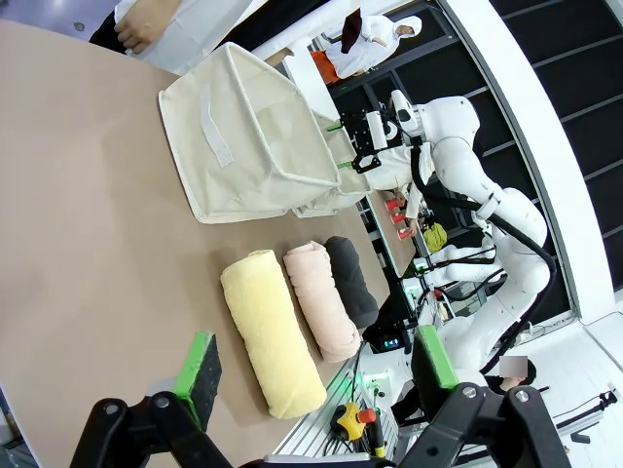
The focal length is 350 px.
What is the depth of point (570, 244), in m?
3.70
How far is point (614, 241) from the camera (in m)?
3.41
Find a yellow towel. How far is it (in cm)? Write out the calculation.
Position in the image: (274, 332)
Endpoints: (245, 345), (298, 326)
Apparent span = sqrt((298 - 245)^2 + (345 - 326)^2) = 56 px
True span ≈ 7.3 cm
Distance from the camera = focal length * true span / apparent span = 350 * 7.3 / 56 = 45.6 cm
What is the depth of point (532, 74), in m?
3.61
